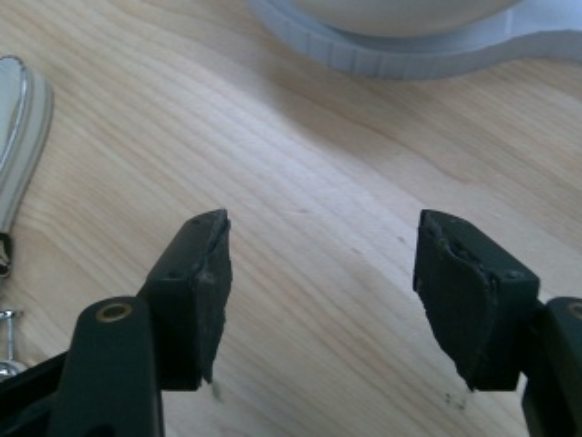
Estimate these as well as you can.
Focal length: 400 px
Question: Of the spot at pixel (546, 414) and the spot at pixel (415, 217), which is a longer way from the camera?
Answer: the spot at pixel (415, 217)

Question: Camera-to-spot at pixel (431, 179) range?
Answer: 0.154 m

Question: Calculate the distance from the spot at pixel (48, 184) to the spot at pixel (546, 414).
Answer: 0.183 m

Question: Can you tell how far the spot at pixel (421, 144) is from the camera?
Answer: 0.157 m

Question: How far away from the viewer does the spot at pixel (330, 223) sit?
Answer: 0.153 m

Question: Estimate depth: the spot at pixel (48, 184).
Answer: 0.167 m

